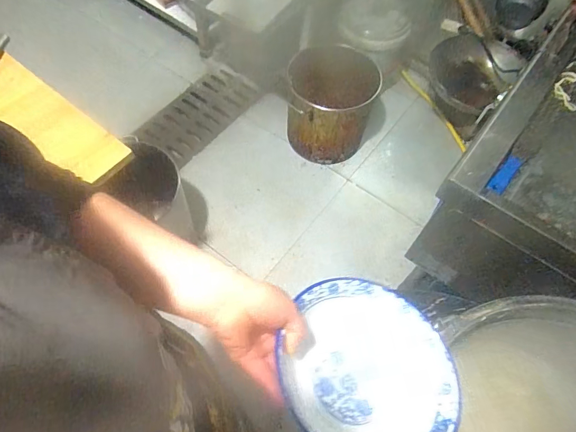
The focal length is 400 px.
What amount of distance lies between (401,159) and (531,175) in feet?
3.17

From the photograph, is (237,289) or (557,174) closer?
(237,289)

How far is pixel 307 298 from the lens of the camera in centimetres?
45.6

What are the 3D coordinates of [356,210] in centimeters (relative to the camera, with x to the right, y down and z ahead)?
(27.7, -2.2, 160.1)

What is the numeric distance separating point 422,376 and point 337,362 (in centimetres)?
9.8

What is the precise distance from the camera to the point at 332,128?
5.070ft

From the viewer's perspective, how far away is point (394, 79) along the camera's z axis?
75.56 inches

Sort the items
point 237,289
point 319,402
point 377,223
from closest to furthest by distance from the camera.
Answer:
1. point 237,289
2. point 319,402
3. point 377,223

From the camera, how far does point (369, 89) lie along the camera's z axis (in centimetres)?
144.0

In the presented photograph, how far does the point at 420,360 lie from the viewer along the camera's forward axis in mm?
463

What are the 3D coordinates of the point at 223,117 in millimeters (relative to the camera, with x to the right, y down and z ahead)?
(-285, -434, 1741)

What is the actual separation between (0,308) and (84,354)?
0.04 metres

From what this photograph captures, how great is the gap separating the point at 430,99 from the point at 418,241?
1.09 m

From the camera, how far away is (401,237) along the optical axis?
1.52m

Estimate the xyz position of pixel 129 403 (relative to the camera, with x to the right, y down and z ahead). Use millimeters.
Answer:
(-86, 102, 215)

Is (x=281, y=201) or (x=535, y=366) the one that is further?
(x=281, y=201)

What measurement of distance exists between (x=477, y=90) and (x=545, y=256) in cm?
122.3

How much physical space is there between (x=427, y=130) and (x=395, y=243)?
0.62m

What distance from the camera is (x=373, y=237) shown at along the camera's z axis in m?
1.52

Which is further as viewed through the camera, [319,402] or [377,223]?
[377,223]

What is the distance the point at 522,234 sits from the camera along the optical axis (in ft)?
2.49

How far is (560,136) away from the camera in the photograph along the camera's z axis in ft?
2.93

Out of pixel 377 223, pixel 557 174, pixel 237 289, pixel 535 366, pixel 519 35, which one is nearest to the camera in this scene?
pixel 237 289
